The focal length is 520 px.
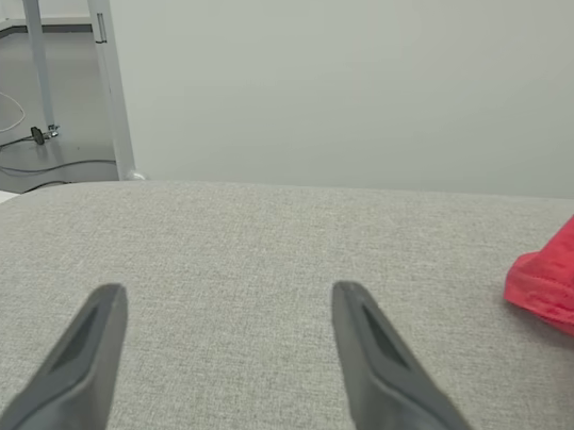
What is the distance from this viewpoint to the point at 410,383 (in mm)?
80

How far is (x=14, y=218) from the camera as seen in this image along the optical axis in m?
0.401

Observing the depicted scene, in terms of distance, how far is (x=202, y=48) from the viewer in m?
0.635

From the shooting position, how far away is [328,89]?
63.7 centimetres

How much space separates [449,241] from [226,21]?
15.56 inches

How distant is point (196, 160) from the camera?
71.2 cm

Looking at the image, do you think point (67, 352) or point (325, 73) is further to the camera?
point (325, 73)

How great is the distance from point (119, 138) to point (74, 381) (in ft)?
2.231

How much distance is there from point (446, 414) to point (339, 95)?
590 millimetres

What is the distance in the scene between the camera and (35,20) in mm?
1412

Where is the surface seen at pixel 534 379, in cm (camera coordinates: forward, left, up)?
(24.7, -11.1, -7.5)

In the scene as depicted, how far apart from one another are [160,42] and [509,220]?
1.482ft

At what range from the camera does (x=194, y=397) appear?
0.759ft

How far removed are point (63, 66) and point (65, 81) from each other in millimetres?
262

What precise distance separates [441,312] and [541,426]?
7.6 cm

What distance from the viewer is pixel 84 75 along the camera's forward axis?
7.094ft

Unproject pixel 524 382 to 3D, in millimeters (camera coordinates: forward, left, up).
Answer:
(246, -107, -76)

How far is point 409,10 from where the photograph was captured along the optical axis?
584 mm

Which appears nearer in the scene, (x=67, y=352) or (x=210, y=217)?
(x=67, y=352)

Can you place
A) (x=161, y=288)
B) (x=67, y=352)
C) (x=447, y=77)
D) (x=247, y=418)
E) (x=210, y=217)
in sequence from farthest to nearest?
1. (x=447, y=77)
2. (x=210, y=217)
3. (x=161, y=288)
4. (x=247, y=418)
5. (x=67, y=352)

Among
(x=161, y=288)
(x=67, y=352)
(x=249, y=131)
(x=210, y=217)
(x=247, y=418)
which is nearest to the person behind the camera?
(x=67, y=352)

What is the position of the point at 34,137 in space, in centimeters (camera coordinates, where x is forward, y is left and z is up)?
(151.0, 76.2, 24.0)

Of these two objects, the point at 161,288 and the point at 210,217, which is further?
the point at 210,217
